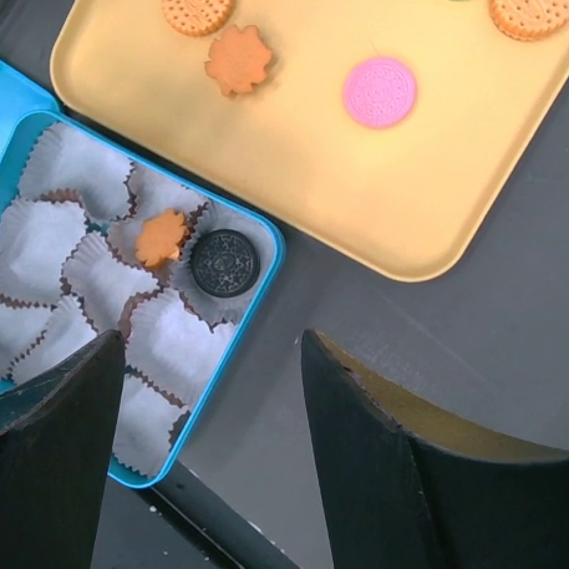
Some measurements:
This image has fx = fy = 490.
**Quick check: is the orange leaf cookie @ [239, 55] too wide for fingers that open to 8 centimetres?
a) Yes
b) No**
b) No

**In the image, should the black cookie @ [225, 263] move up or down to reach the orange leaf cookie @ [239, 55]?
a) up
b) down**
a) up

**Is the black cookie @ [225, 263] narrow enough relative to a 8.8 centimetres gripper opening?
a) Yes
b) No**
a) Yes

